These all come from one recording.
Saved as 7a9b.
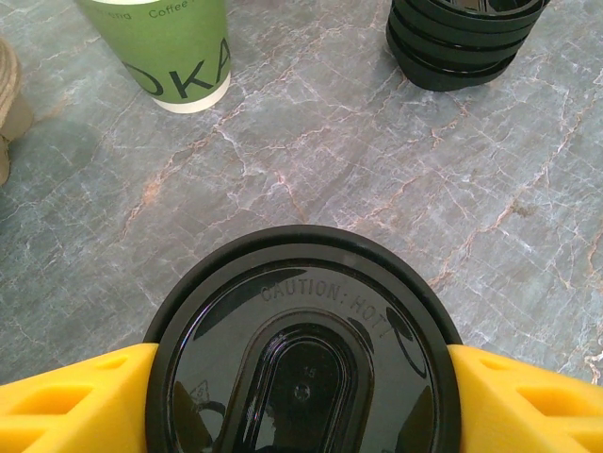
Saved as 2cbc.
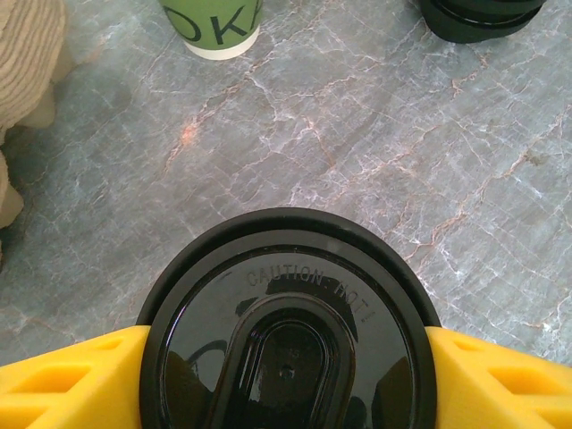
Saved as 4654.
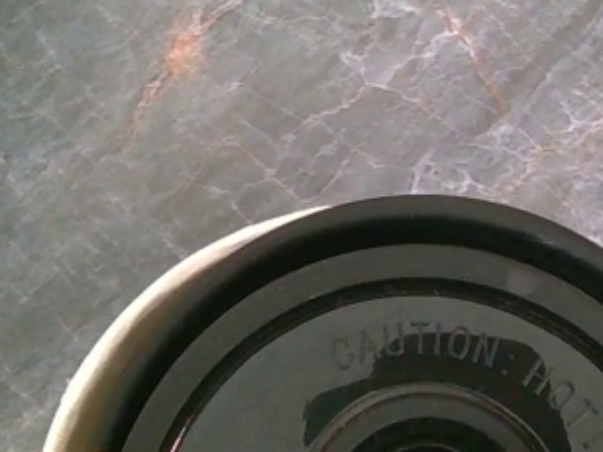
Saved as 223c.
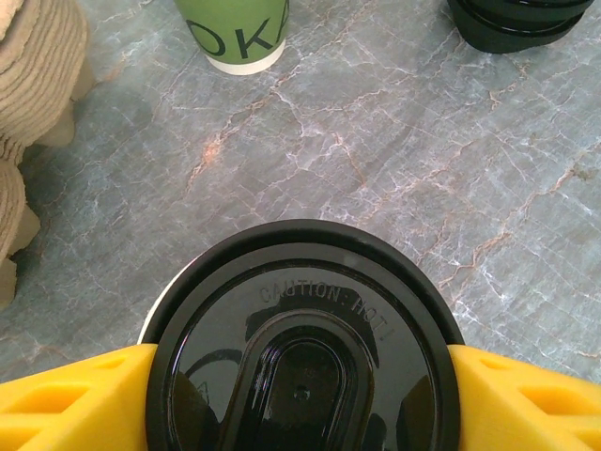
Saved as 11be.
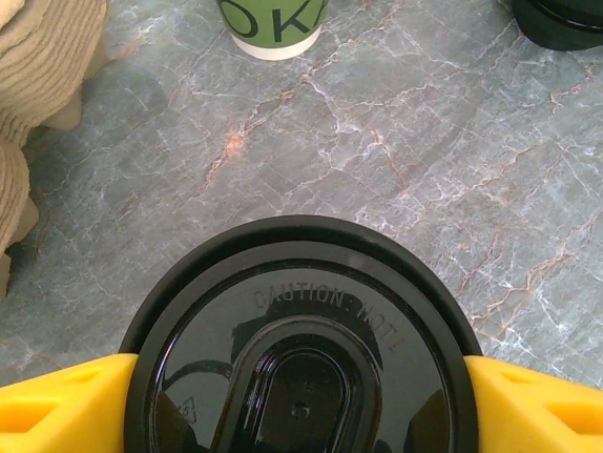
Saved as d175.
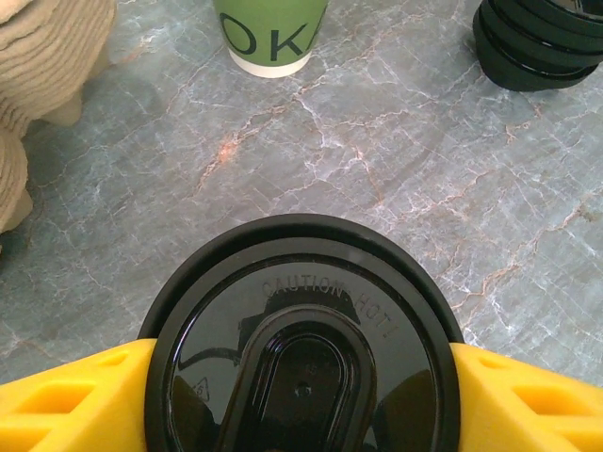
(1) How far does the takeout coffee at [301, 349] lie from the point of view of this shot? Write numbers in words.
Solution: eighty-five millimetres
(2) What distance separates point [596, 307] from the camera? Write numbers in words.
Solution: two hundred twenty-one millimetres
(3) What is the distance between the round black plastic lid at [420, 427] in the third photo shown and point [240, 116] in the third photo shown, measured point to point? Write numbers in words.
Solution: one hundred sixty-seven millimetres
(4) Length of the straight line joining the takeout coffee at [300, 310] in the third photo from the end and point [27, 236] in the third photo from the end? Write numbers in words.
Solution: two hundred twelve millimetres
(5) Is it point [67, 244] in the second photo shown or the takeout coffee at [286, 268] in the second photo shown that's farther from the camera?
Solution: point [67, 244] in the second photo shown
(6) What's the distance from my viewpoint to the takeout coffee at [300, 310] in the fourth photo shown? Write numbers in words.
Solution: eighty-six millimetres
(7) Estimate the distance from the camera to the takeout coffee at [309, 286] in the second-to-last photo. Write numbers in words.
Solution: ninety-one millimetres
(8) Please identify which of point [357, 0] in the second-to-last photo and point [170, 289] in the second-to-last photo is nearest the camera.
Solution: point [170, 289] in the second-to-last photo
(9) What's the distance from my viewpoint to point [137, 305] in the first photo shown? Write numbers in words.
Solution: two hundred sixteen millimetres
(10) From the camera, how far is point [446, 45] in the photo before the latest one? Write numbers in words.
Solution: two hundred sixty millimetres
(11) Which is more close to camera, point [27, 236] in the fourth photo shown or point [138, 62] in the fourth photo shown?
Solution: point [27, 236] in the fourth photo shown
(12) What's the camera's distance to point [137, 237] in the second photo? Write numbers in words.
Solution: two hundred twenty-seven millimetres
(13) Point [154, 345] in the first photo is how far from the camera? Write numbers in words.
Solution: eighty-nine millimetres
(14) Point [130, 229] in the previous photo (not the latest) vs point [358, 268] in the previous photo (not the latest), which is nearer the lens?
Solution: point [358, 268] in the previous photo (not the latest)
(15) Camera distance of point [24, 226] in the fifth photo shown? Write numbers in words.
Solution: two hundred fifteen millimetres
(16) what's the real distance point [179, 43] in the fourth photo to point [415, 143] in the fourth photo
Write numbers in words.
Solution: one hundred eighty-four millimetres
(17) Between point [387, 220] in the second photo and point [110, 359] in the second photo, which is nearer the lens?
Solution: point [110, 359] in the second photo
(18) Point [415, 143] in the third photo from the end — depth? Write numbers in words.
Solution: two hundred forty-one millimetres
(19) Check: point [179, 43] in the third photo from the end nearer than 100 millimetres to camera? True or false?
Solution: false
